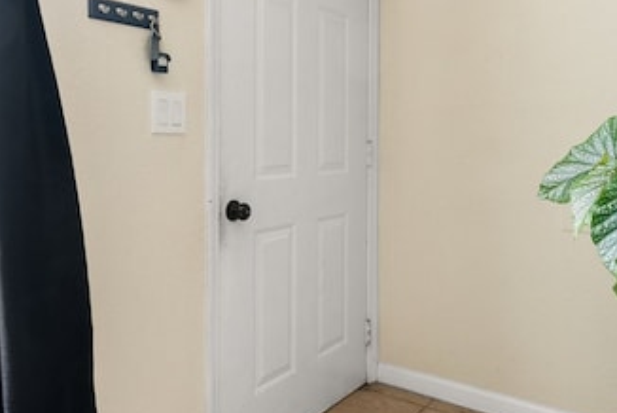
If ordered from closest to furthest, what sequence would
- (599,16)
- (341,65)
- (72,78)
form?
(72,78) → (599,16) → (341,65)

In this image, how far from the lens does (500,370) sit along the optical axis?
2.24 metres

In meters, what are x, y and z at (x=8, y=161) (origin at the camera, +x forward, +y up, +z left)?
(1.02, 0.09, 0.57)

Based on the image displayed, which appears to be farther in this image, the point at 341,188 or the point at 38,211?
the point at 341,188

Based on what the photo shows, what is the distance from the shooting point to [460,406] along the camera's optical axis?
2335 millimetres

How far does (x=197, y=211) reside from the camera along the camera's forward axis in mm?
1652

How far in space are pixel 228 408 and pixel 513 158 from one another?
141cm

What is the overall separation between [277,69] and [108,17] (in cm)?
68

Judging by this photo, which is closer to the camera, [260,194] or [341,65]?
[260,194]

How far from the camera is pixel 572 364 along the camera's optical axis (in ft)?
6.80

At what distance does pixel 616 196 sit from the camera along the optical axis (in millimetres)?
657

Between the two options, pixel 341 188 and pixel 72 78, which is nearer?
pixel 72 78

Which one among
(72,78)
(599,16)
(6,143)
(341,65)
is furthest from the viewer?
(341,65)

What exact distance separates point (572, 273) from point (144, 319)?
1.54 metres

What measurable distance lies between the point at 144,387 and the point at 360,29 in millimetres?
1656

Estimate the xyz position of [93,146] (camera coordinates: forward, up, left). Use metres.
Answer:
(1.36, 0.16, 0.54)

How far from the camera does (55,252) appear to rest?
1118mm

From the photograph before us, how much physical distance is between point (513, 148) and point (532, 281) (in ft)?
1.73

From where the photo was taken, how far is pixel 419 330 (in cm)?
245

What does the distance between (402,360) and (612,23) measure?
5.43ft

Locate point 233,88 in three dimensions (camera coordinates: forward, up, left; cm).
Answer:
(173, 40, 24)

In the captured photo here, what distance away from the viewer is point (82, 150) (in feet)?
4.38

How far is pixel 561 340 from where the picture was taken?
6.84ft
